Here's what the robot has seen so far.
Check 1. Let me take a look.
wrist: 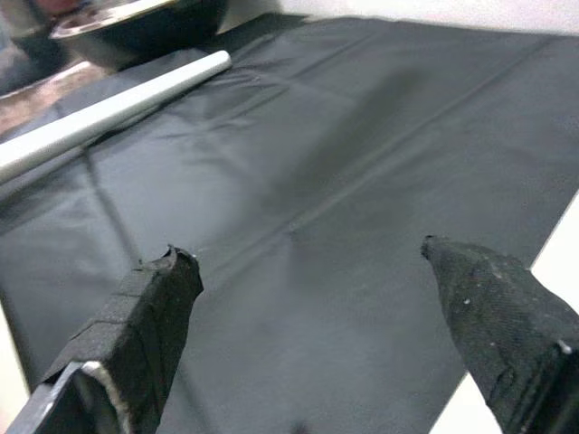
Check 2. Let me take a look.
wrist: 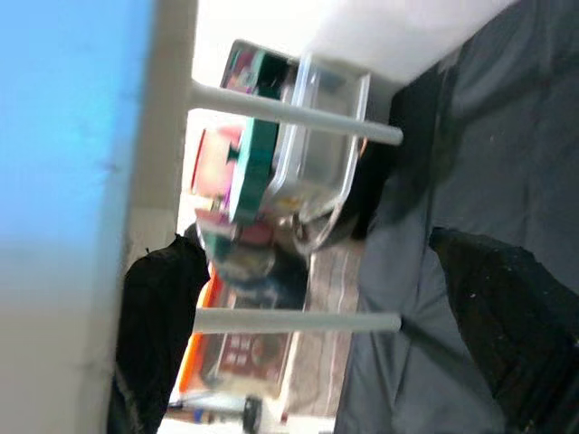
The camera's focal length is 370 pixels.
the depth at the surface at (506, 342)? 7.2cm from the camera.
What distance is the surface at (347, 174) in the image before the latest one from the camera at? It's roughly 31.2cm from the lens.
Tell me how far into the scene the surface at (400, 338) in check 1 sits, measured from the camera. 18.5cm or so.
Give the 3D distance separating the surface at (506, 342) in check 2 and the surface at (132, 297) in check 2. Best guess: 7.5cm.
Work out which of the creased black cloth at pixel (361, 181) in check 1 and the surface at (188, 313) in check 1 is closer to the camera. It's the surface at (188, 313) in check 1.
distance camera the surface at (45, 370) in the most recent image 6.7cm or so.
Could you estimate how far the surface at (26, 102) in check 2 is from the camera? The surface at (26, 102) in check 2 sits about 7.3cm away.
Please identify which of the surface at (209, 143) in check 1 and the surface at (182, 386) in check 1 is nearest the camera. I'd say the surface at (182, 386) in check 1.
